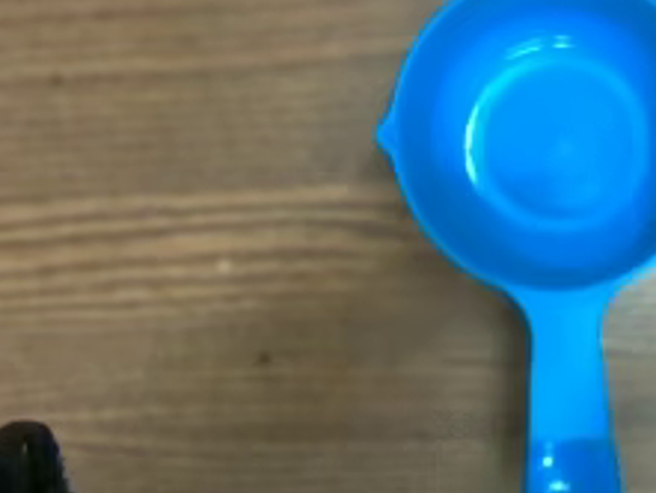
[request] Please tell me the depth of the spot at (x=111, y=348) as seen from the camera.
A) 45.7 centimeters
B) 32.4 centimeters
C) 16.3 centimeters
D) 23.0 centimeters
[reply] B) 32.4 centimeters
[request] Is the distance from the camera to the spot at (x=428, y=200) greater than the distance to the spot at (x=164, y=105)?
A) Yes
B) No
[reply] B) No
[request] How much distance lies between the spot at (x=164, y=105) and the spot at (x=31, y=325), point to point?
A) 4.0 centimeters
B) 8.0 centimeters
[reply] B) 8.0 centimeters
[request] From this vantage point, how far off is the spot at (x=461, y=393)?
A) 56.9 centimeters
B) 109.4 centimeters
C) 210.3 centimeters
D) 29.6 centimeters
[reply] D) 29.6 centimeters
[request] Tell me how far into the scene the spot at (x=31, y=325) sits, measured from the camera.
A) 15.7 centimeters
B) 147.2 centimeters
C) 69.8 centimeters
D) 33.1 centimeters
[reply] D) 33.1 centimeters
